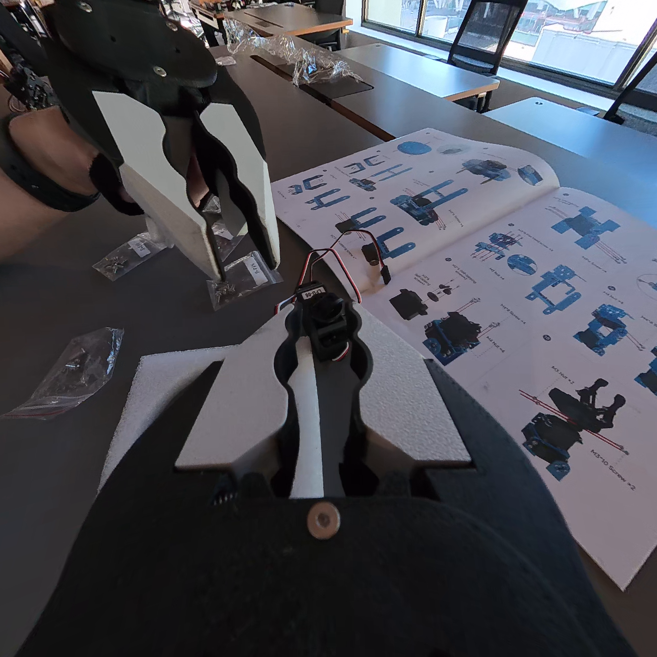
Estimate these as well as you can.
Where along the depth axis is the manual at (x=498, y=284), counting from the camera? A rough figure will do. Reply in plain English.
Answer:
In camera coordinates, the manual at (x=498, y=284) has a depth of 23 centimeters.
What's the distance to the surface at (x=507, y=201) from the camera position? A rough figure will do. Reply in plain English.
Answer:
The camera sees the surface at (x=507, y=201) at a depth of 28 centimeters.
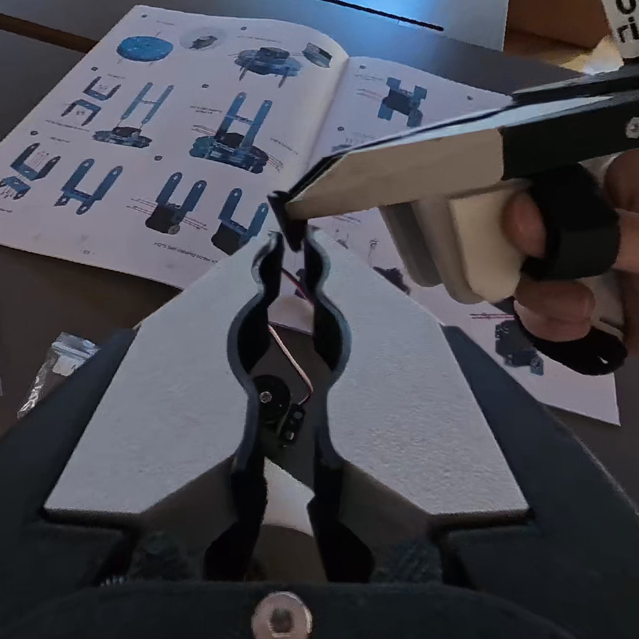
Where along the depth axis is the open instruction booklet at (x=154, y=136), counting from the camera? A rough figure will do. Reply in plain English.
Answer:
In camera coordinates, the open instruction booklet at (x=154, y=136) has a depth of 33 centimeters.
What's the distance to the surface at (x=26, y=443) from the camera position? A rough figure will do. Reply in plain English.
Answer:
The camera sees the surface at (x=26, y=443) at a depth of 7 centimeters.
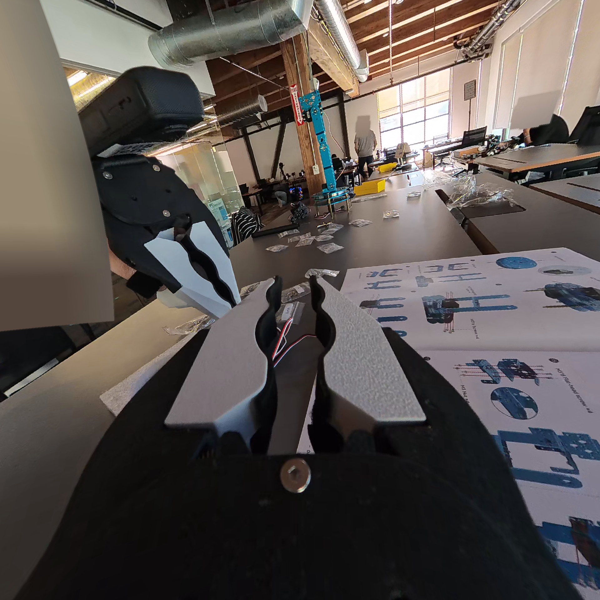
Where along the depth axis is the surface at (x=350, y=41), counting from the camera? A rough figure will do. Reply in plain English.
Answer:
In camera coordinates, the surface at (x=350, y=41) has a depth of 428 centimeters.
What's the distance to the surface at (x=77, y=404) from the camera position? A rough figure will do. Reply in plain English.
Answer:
The camera sees the surface at (x=77, y=404) at a depth of 28 centimeters.
